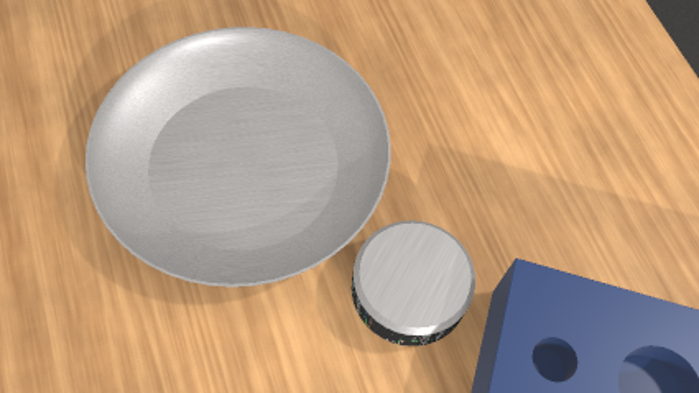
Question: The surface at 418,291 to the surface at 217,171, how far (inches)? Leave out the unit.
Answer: 7.3

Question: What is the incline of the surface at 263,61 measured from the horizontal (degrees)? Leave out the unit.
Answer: 31

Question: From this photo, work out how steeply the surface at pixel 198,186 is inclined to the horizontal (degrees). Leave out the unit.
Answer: 0

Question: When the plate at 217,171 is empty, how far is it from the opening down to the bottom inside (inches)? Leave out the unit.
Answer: 1.1

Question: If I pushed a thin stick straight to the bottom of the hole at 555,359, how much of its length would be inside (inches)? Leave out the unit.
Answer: 1.0

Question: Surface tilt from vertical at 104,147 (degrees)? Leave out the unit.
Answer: 47

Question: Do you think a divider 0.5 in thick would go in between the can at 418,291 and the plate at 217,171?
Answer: no

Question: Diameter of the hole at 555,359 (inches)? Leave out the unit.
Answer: 1.1

